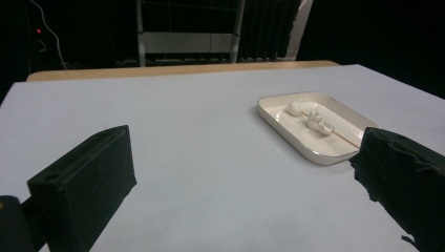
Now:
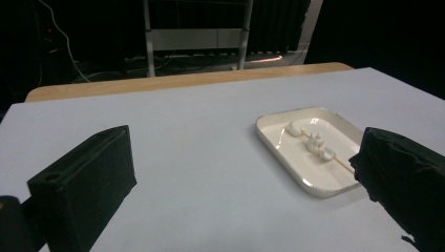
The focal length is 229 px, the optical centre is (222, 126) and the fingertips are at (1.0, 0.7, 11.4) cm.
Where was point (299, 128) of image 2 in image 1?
[299, 108]
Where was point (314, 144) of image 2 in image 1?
[313, 120]
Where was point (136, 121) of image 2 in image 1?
[139, 103]
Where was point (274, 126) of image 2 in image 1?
[274, 107]
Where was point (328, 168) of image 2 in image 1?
[328, 142]
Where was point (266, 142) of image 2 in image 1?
[269, 120]
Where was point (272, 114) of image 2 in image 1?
[272, 96]
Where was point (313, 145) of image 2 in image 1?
[313, 121]
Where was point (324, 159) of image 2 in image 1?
[324, 133]
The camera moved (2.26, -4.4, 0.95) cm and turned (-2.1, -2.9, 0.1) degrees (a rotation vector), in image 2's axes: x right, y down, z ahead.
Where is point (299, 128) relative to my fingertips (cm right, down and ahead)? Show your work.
Match in image 1: (299, 108)
Lens distortion: small
With the camera's turn undone = (299, 108) rotated by (2.1, 2.9, -0.1) degrees = (312, 99)
Parallax in y = 99 - 128 = -29 px
Pixels from centre = 99 - 126 = -27 px
Depth = (focal length * move down - pixels from centre * move ahead) / parallax = (229 * (-4.4) - (-27) * 0.95) / (-29) = (-1007.6 - (-25.65)) / (-29) = -981.95 / (-29) = 33.9 cm
Right of the camera = (x - centre x) * depth / focal length = (299 - 222) * 33.9 / 229 = 11.4 cm
Down from the camera = (y - centre y) * depth / focal length = (128 - 126) * 33.9 / 229 = 0.3 cm
From the fingertips = (right, down, depth) - fingertips = (11.4, 0.3, 33.9) - (1.0, 0.7, 11.4) = (10.4, -0.4, 22.5) cm
Would the fingertips close on that exact spot? no
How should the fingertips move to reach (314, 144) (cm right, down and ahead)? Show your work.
Match in image 1: (313, 120)
Lens distortion: small
With the camera's turn undone = (313, 120) rotated by (2.1, 2.9, -0.1) degrees = (327, 111)
Parallax in y = 111 - 144 = -33 px
Pixels from centre = 111 - 126 = -15 px
Depth = (focal length * move down - pixels from centre * move ahead) / parallax = (229 * (-4.4) - (-15) * 0.95) / (-33) = (-1007.6 - (-14.25)) / (-33) = -993.35 / (-33) = 30.1 cm
Right of the camera = (x - centre x) * depth / focal length = (314 - 222) * 30.1 / 229 = 12.1 cm
Down from the camera = (y - centre y) * depth / focal length = (144 - 126) * 30.1 / 229 = 2.4 cm
From the fingertips = (right, down, depth) - fingertips = (12.1, 2.4, 30.1) - (1.0, 0.7, 11.4) = (11.1, 1.7, 18.7) cm
Would the fingertips close on that exact spot? no
